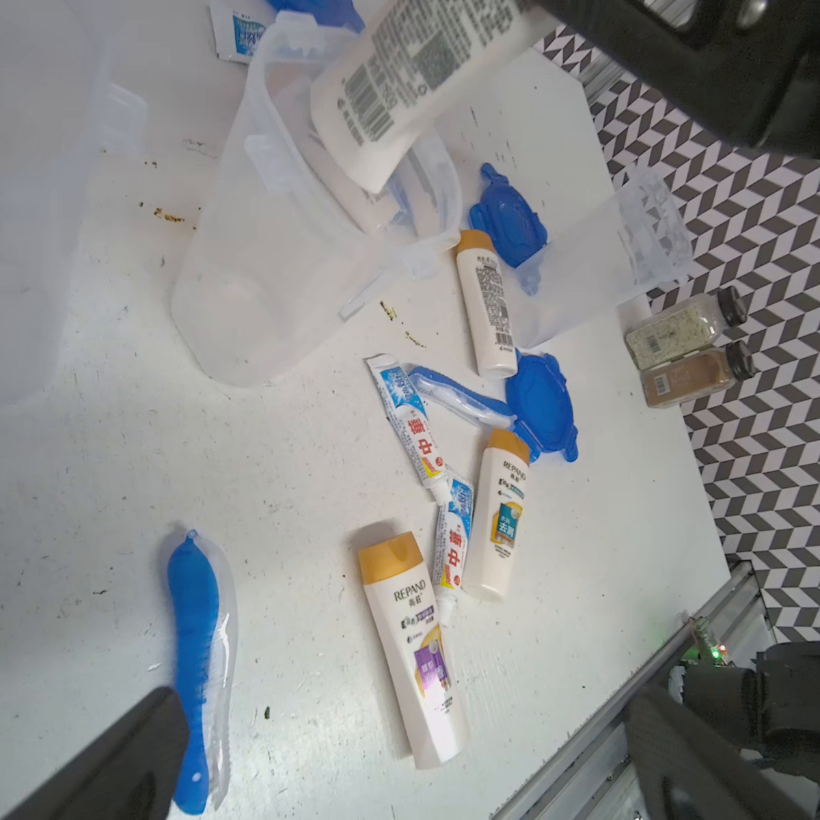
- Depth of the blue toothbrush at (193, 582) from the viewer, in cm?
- Its depth is about 21cm.
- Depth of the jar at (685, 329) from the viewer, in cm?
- Its depth is about 52cm.
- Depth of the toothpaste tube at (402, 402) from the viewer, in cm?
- Its depth is about 32cm.
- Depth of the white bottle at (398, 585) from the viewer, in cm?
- Its depth is about 26cm.
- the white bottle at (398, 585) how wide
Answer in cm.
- The white bottle at (398, 585): about 3cm.
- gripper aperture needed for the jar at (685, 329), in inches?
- Around 2in across.
